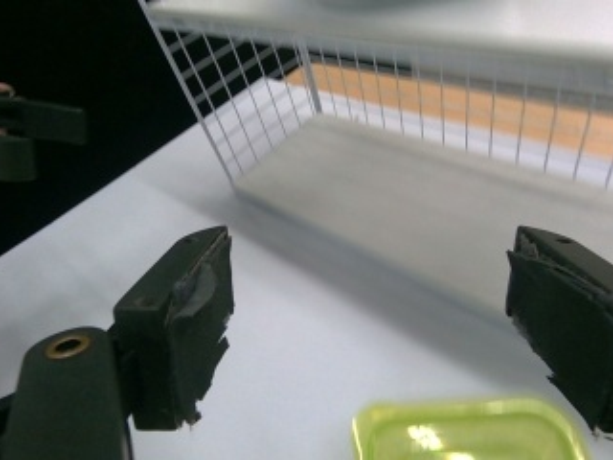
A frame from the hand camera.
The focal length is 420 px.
What's the camera depth reading for the container at pixel (472,432)? Tell me briefly.
The depth of the container at pixel (472,432) is 209mm.
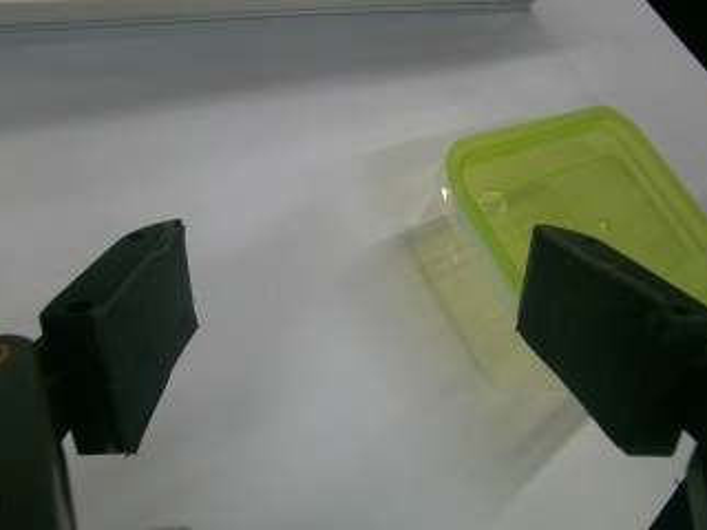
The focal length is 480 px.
What's the camera depth reading for the square yellow-green lidded container at pixel (597,208)? Tell me briefly.
The depth of the square yellow-green lidded container at pixel (597,208) is 222mm.
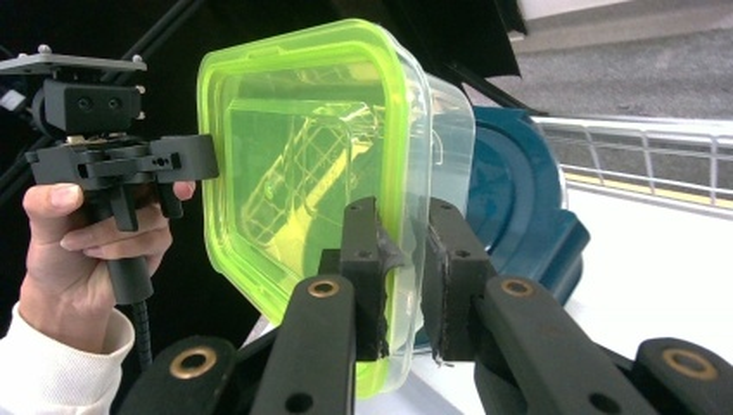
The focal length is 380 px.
What's the camera depth reading for the spot at (82,37)? Tell me briefly.
The depth of the spot at (82,37) is 906mm.
